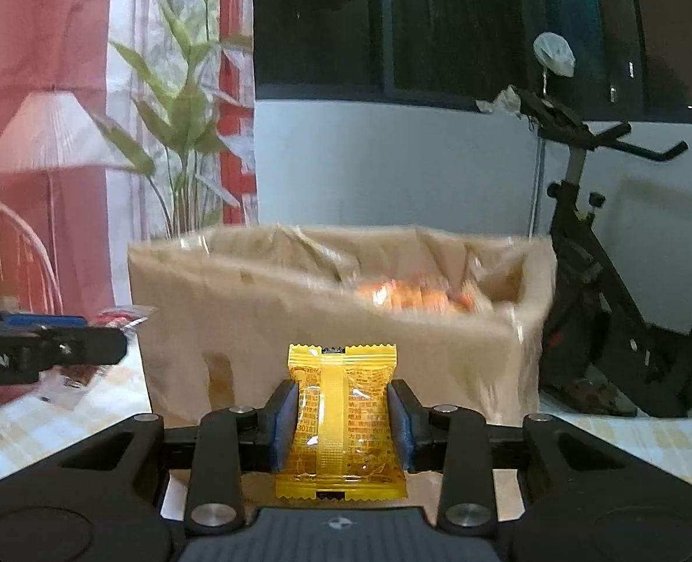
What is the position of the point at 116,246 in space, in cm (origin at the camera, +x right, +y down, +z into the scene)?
(-38.8, -5.9, 66.2)

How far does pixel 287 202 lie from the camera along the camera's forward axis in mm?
1259

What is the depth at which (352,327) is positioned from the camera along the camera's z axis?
20.7cm

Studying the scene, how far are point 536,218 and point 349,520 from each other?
1755mm

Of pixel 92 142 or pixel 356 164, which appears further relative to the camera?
pixel 356 164

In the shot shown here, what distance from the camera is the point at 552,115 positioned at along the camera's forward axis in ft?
3.78

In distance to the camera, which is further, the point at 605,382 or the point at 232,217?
the point at 605,382

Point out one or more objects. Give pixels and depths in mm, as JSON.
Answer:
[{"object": "yellow snack packet", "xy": [342, 418], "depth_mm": 127}, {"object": "floor lamp", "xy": [49, 133], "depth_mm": 508}, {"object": "potted plant", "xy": [182, 121], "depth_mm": 742}, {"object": "yellow-and-white checked cloth", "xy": [665, 441], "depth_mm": 375}, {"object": "exercise bike", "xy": [631, 310], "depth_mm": 985}, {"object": "open cardboard box", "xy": [287, 319], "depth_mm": 229}]

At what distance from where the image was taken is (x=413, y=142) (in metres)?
1.39

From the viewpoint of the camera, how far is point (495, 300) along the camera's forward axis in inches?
13.93

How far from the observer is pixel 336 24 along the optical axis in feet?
4.47

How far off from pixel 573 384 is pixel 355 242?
1.22 m

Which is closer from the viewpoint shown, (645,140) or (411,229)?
(411,229)

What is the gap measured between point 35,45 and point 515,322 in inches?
27.55

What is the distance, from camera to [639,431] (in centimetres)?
40.7

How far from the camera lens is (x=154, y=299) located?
299mm

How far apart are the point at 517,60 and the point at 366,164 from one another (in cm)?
93.7

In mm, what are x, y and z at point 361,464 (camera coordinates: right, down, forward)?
(5, 54, 119)
